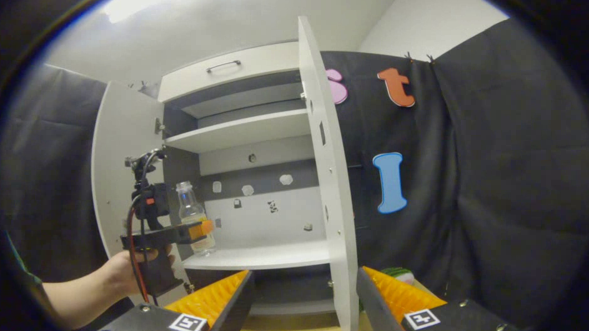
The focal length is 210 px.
In this image, the depth of the lone white cabinet at pixel (251,141) is roughly 77 cm.
The camera is separated from the spot at pixel (176,222) by 55 cm.
The spot at pixel (229,188) and the spot at pixel (173,91) differ in depth, and the closer of them is the spot at pixel (173,91).
The estimated depth of the spot at pixel (335,195) from the camera is 27 cm.
